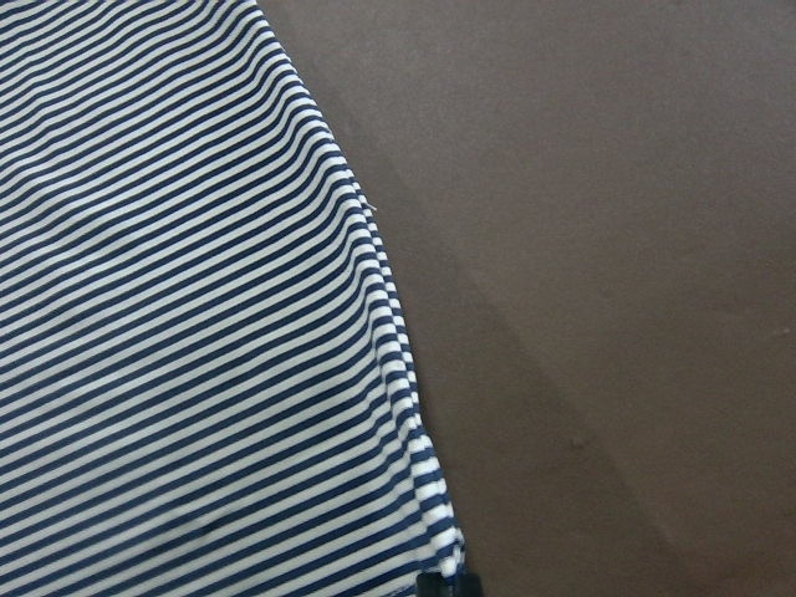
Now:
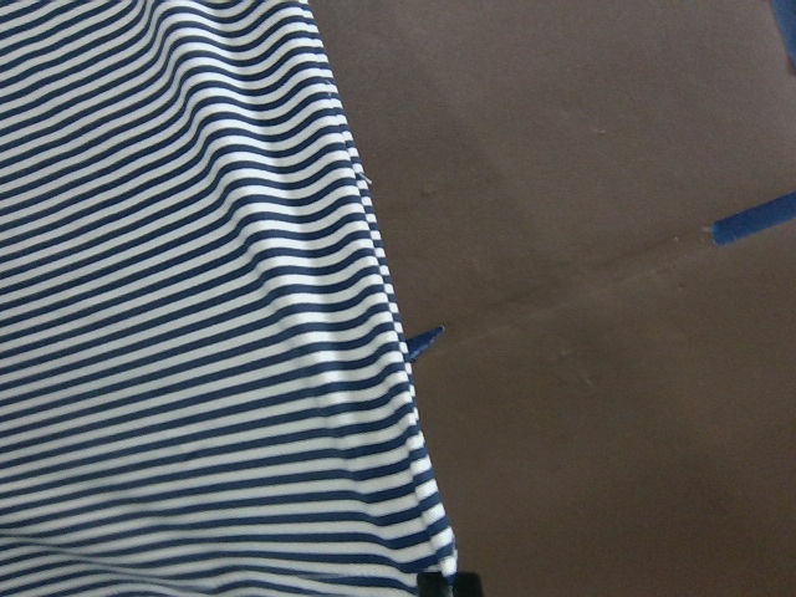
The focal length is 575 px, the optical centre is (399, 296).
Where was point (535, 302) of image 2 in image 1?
[761, 574]
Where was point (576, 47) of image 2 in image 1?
[718, 237]
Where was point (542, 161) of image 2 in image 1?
[716, 378]
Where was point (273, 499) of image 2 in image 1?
out of view
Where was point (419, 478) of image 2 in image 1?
moved
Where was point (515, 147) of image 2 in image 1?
[675, 367]
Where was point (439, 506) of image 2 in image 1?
moved
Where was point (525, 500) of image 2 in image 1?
out of view
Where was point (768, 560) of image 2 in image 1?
out of view
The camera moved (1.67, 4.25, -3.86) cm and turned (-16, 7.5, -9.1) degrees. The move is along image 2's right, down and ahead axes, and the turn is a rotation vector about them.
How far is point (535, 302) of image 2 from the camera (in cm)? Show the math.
Same point in image 1: (761, 574)
Lens distortion: small
Without the rotation = (761, 574) rotated by (16, -7.5, 9.1) degrees = (608, 424)
Parallax in y = 424 - 302 = 122 px
Pixels from centre = 424 - 296 = 128 px
Depth = (focal length * move down - pixels from centre * move ahead) / parallax = (575 * 4.25 - 128 * (-3.86)) / 122 = (2443.75 - (-494.08)) / 122 = 2937.83 / 122 = 24.1 cm
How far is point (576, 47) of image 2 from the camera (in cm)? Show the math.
Same point in image 1: (718, 237)
Lens distortion: small
Without the rotation = (718, 237) rotated by (16, -7.5, 9.1) degrees = (658, 122)
Parallax in x = 658 - 576 = 82 px
Pixels from centre = 658 - 399 = 259 px
Depth = (focal length * move right - pixels from centre * move ahead) / parallax = (575 * 1.67 - 259 * (-3.86)) / 82 = (960.25 - (-999.74)) / 82 = 1959.99 / 82 = 23.9 cm
